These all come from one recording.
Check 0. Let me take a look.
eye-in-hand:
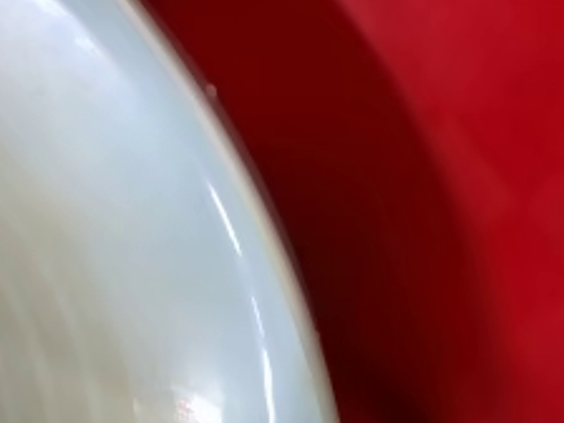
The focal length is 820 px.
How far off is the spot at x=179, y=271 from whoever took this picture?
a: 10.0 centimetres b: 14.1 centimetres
a
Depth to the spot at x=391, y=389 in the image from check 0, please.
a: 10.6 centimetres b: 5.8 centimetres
a
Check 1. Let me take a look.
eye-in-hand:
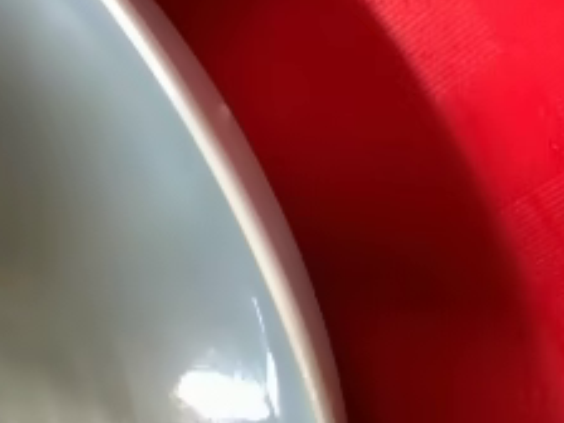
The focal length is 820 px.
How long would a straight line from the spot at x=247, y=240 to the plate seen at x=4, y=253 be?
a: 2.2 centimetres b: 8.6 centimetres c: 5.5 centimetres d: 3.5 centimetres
d
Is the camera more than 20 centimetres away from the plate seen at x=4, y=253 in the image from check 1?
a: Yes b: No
b
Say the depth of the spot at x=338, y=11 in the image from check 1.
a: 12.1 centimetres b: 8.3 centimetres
b
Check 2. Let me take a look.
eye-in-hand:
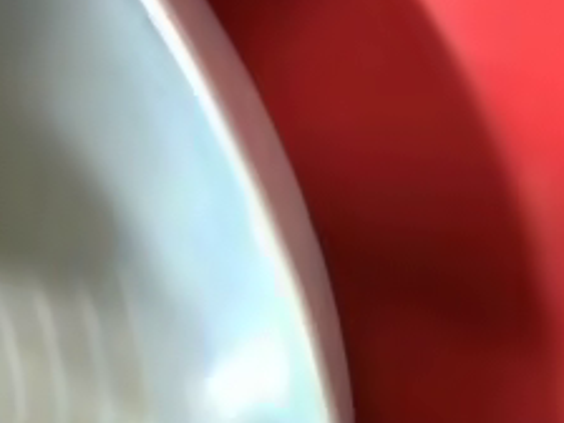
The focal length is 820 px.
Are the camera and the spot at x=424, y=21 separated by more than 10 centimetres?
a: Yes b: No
b
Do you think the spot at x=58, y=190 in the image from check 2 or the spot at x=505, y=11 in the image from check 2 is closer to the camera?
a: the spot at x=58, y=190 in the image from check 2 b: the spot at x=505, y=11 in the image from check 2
b
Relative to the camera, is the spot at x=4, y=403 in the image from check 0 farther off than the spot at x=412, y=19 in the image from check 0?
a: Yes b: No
a
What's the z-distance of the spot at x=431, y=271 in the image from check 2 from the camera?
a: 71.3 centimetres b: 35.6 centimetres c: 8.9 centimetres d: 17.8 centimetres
c
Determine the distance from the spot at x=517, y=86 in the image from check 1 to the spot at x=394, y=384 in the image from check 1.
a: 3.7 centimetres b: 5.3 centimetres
a
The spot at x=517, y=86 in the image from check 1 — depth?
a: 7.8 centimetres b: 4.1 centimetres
a
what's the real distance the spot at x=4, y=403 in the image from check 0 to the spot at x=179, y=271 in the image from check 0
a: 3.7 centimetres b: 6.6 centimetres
a
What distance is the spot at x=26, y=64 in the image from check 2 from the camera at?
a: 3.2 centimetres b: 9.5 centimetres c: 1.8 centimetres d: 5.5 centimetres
b
